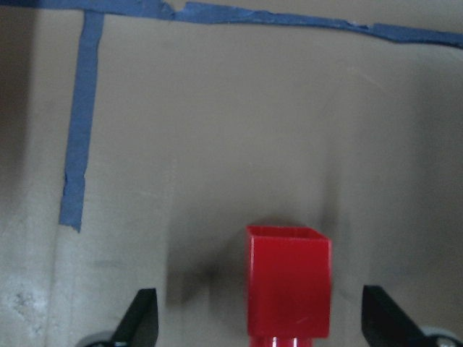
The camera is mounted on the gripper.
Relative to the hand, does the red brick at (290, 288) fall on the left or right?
right
